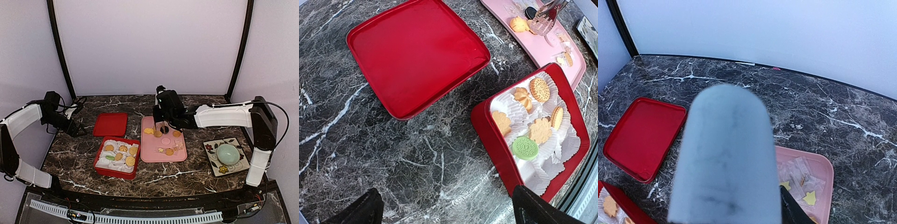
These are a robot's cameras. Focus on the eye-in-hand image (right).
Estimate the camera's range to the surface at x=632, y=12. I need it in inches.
16.2 inches
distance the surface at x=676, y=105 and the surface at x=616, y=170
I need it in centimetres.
20.7 centimetres
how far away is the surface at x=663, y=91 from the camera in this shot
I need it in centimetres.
39.2 centimetres
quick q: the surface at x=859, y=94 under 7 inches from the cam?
nope
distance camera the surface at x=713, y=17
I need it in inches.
14.9 inches
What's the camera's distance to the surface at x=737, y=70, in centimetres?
42.5 centimetres
